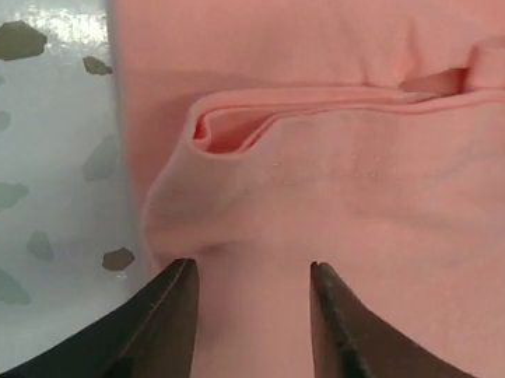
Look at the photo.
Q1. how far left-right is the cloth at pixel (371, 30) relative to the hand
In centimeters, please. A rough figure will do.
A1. right 4

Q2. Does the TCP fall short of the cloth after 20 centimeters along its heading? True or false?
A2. False.

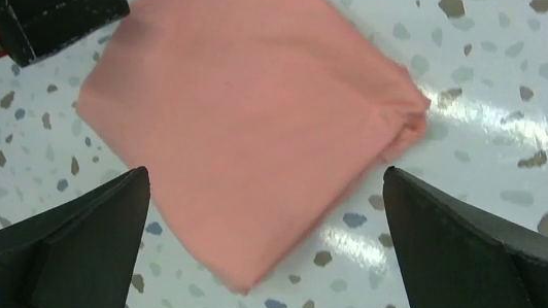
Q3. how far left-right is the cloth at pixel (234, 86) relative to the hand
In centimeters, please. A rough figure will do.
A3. left 3

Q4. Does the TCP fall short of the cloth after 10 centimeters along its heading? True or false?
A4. True.

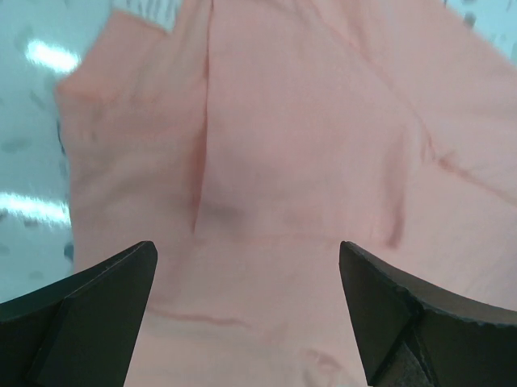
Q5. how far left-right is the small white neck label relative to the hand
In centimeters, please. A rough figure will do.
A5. left 5

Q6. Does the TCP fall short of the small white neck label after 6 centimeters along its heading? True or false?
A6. True.

